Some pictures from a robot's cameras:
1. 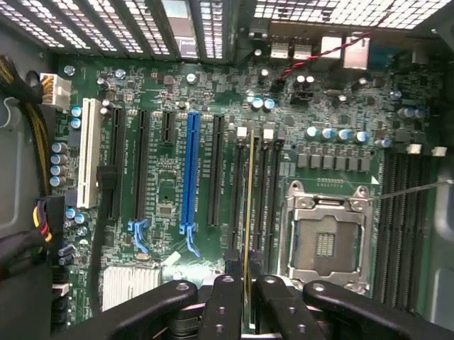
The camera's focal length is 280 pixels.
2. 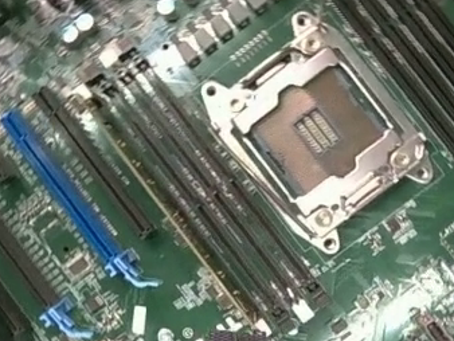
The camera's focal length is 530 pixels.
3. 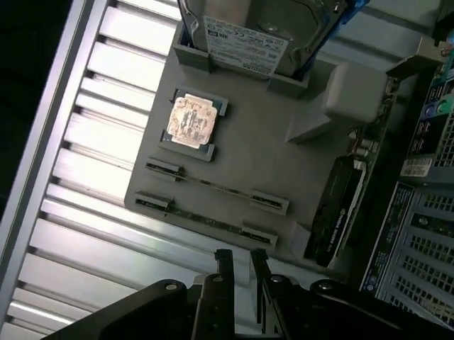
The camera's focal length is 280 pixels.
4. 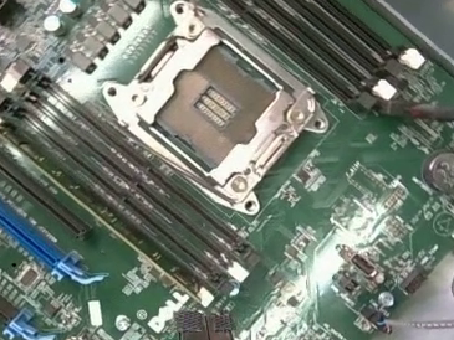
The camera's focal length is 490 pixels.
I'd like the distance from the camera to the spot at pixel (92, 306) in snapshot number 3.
around 300 mm
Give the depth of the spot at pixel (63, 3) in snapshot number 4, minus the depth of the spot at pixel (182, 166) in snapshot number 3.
-41 mm
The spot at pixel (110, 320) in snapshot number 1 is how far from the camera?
around 79 mm
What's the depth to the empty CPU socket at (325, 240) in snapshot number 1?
around 234 mm
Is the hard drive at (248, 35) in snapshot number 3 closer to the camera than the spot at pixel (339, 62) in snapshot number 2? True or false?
true
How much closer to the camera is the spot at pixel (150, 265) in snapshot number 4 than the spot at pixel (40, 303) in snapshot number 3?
39 mm
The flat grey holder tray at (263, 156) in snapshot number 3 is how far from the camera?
around 288 mm
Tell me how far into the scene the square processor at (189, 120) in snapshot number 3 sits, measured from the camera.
around 275 mm
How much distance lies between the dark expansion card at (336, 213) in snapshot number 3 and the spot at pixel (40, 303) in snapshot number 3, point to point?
around 321 mm
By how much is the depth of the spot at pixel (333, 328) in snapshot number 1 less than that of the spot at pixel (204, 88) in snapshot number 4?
162 mm
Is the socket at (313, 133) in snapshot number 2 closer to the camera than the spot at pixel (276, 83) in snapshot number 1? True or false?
false
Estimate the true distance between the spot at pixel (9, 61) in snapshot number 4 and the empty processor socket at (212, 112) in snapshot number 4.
around 114 mm
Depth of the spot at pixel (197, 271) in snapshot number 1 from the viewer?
around 236 mm
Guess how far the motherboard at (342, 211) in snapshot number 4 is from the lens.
around 267 mm
